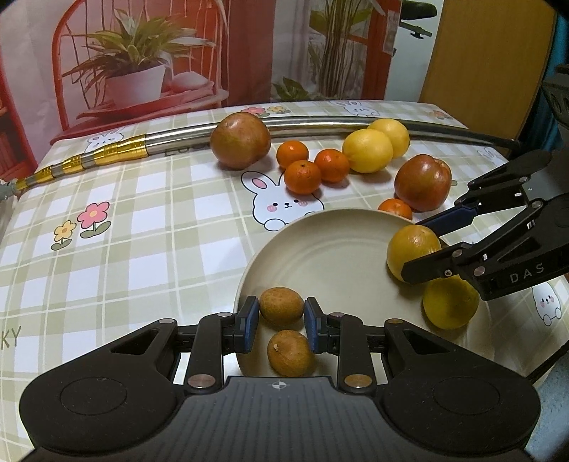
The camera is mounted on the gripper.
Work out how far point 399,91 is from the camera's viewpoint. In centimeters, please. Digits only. 100.2
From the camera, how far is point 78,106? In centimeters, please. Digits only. 42.5
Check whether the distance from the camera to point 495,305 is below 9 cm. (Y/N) N.
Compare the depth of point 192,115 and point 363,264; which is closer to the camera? point 363,264
